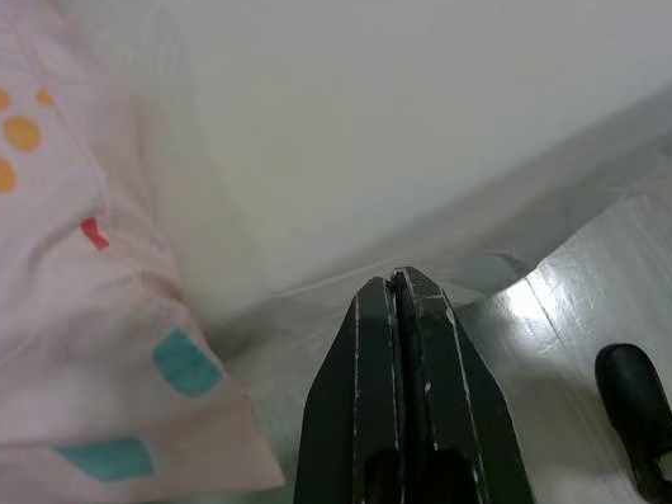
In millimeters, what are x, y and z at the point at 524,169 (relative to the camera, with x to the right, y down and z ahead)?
(101, -44, 271)

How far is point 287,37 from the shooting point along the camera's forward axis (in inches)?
11.70

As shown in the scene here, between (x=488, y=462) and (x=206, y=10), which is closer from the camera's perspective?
(x=488, y=462)

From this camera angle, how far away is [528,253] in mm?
388

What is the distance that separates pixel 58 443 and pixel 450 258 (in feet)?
0.749

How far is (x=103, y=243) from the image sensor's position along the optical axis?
0.243 m

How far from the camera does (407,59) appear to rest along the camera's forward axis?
0.281m

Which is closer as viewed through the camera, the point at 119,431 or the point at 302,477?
the point at 302,477

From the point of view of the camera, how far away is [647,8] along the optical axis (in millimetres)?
264

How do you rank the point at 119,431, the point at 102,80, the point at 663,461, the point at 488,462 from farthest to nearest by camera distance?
the point at 663,461, the point at 102,80, the point at 119,431, the point at 488,462

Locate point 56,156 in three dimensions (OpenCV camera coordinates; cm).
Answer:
(-13.0, -4.5, 24.3)

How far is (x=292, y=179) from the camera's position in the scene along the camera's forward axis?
281 millimetres

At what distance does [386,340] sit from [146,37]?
11.79 inches

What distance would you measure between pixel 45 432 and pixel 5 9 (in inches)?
8.51

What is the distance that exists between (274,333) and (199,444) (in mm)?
82

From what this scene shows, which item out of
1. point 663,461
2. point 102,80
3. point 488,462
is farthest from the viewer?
point 663,461

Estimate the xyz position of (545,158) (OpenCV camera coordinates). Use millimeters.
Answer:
(113, -50, 269)

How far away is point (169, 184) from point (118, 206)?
1.68 inches

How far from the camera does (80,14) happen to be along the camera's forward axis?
324mm

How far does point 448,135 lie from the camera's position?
271mm

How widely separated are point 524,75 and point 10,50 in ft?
0.870

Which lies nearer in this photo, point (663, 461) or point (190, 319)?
point (190, 319)

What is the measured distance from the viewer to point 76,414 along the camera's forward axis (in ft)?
0.742
